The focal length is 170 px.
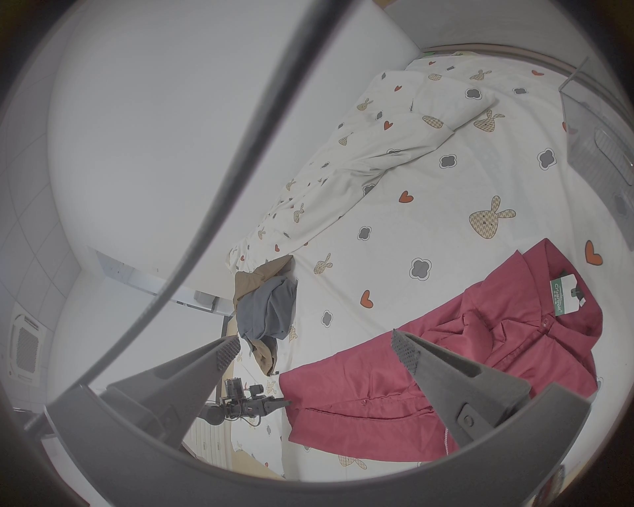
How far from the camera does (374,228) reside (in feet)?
1.44

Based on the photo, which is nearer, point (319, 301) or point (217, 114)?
point (319, 301)

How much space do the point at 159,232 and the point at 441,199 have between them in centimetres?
190.4

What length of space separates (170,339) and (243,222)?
10.924 ft

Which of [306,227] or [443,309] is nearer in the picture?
[443,309]

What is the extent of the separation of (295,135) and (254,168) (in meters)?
0.31

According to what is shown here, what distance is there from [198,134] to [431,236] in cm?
119.0

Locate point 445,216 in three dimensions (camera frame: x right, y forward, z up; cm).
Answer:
(26.0, 29.0, 7.4)

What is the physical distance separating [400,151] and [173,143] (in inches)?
47.24

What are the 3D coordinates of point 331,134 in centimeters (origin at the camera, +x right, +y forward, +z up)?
(8.2, 82.9, 65.9)

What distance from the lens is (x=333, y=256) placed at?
1.779 feet

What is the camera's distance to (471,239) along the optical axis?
0.779ft

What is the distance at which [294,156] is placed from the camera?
2.987 ft

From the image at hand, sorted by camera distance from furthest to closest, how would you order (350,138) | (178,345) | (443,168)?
1. (178,345)
2. (350,138)
3. (443,168)

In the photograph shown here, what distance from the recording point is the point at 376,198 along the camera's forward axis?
47.2 cm

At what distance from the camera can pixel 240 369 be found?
80.4 centimetres

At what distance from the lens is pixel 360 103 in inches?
26.14

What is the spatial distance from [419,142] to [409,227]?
0.23 meters

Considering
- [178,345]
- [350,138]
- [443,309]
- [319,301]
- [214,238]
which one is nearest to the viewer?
[443,309]

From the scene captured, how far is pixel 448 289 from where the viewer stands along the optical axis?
247 mm

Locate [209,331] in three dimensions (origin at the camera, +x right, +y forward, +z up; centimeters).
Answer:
(-224.8, 306.0, -164.3)

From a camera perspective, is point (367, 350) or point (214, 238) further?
point (214, 238)

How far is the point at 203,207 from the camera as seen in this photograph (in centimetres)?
109.7
